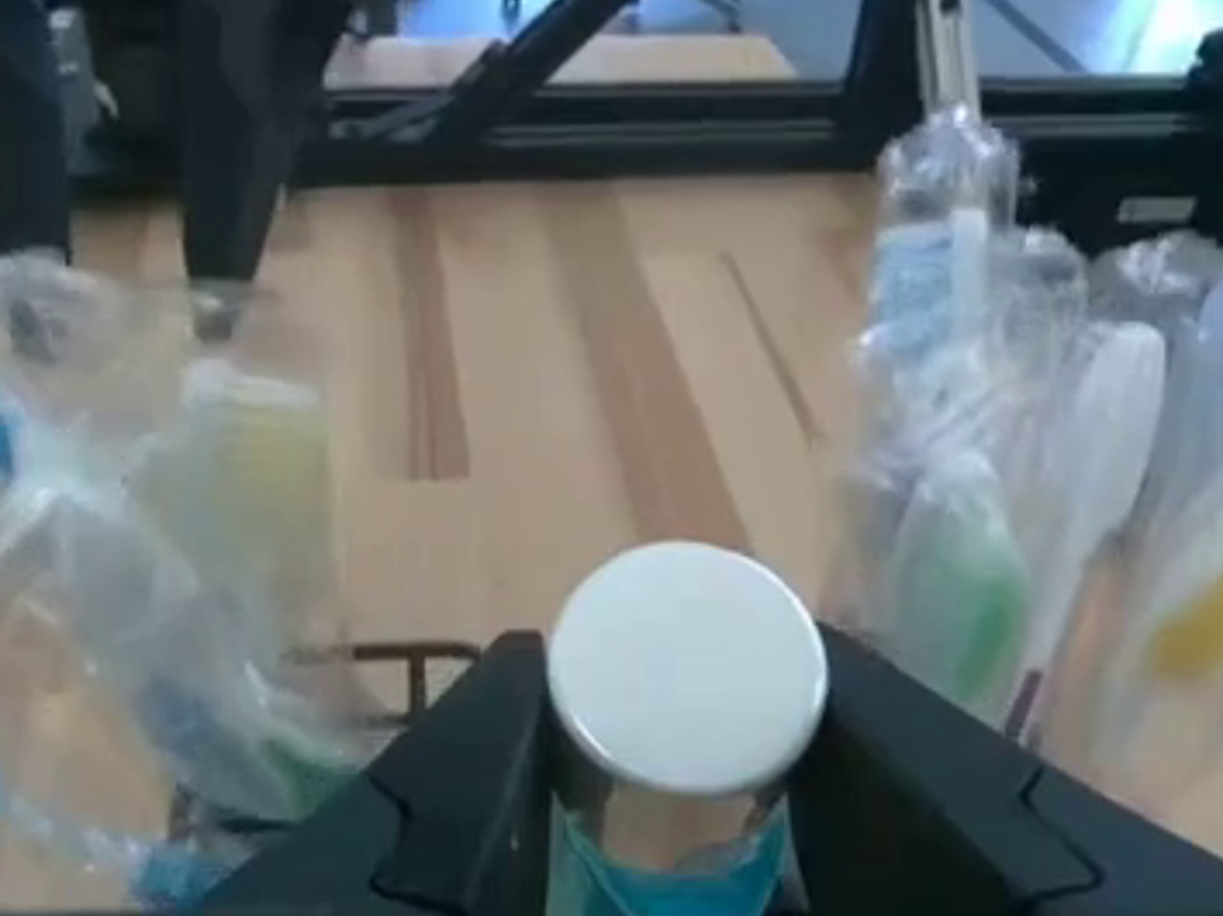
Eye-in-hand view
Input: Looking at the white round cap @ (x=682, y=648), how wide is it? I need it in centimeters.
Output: 2.2 centimeters
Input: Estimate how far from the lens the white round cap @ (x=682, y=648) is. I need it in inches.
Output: 3.6 inches
